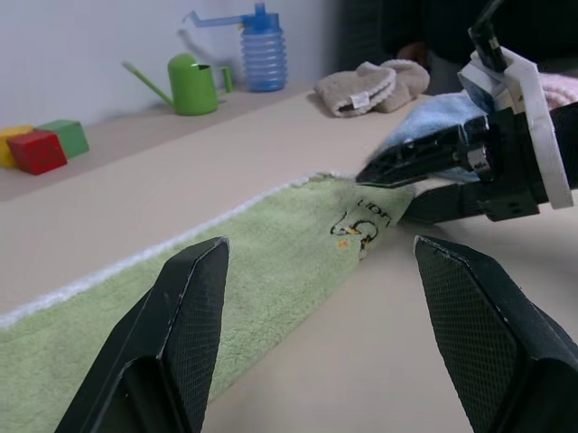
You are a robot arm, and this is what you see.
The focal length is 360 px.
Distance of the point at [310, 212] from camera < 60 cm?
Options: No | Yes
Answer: Yes
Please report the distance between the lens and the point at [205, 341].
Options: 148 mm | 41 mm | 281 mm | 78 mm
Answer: 78 mm
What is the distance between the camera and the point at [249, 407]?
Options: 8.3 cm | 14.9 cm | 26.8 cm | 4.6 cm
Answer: 14.9 cm
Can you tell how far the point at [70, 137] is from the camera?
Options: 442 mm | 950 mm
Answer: 442 mm
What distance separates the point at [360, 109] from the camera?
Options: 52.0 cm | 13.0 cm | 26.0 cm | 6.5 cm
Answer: 52.0 cm
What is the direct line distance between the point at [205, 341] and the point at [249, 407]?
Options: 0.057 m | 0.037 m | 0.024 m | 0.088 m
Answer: 0.088 m
